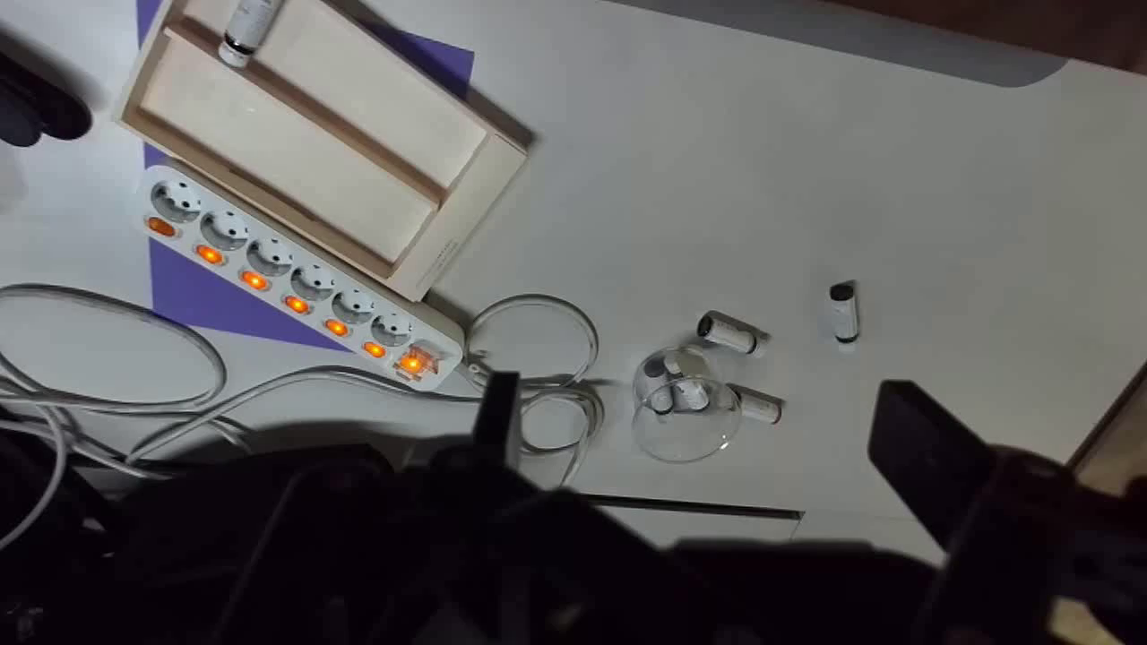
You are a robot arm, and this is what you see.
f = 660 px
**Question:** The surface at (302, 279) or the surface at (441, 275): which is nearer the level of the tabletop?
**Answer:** The surface at (441, 275).

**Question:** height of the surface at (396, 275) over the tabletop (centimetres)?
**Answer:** 2.0 centimetres.

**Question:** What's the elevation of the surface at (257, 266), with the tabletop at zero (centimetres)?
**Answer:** 3.1 centimetres.

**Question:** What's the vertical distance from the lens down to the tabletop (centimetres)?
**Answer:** 57.3 centimetres.

